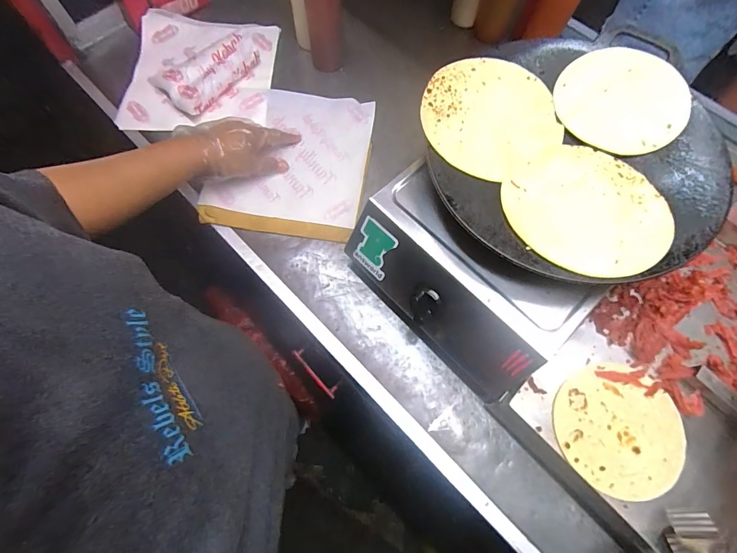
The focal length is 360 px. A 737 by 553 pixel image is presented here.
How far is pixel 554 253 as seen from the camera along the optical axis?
381 mm

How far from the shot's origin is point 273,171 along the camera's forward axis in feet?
1.954

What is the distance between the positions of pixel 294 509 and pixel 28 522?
130.3 centimetres

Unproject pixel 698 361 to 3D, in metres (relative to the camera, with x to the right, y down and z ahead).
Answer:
(0.410, 0.106, 0.451)

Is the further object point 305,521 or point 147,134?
point 305,521

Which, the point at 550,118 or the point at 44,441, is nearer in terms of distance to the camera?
the point at 44,441

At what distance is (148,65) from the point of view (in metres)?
0.675

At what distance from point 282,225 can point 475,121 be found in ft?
1.016

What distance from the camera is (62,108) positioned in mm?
568

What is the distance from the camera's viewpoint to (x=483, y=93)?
0.459 m

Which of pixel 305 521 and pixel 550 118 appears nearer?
pixel 550 118

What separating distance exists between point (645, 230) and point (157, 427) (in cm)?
48.7

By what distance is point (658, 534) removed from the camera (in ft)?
1.300

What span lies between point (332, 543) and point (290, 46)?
1422 mm

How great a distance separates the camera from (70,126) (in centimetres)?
57.6

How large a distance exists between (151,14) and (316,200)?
0.503 m

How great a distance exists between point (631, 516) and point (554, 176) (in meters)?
0.389

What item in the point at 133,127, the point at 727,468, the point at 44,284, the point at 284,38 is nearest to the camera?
the point at 44,284

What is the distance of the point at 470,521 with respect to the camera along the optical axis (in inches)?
44.53

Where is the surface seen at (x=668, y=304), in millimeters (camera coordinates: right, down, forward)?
(395, 36, 478)

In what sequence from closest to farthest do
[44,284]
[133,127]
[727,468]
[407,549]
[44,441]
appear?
[44,441] → [44,284] → [727,468] → [133,127] → [407,549]

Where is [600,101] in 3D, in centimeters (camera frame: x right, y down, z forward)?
(29.0, -21.9, 45.5)

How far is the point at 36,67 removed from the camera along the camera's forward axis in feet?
1.826
